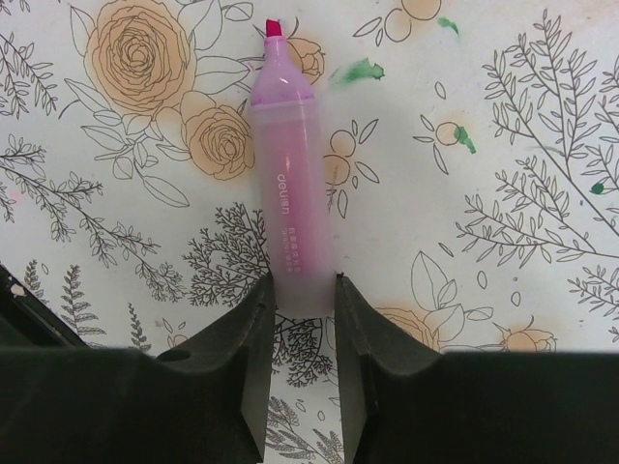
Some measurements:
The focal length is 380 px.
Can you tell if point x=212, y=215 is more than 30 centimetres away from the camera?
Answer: no
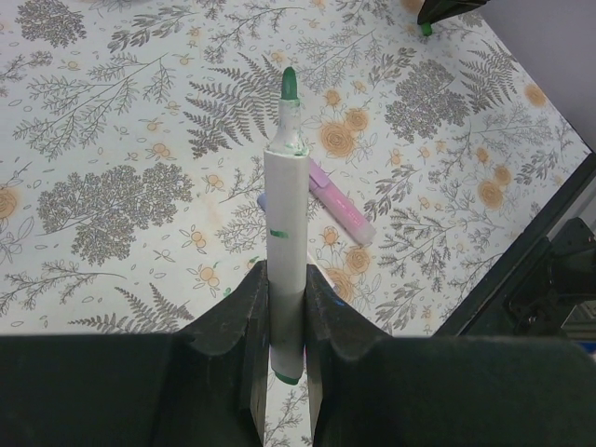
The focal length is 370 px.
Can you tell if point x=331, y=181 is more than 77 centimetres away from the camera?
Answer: no
